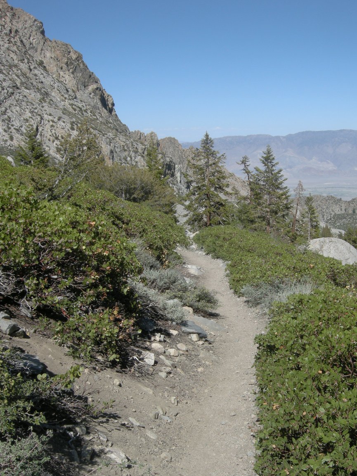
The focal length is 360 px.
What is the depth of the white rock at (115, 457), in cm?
354.1
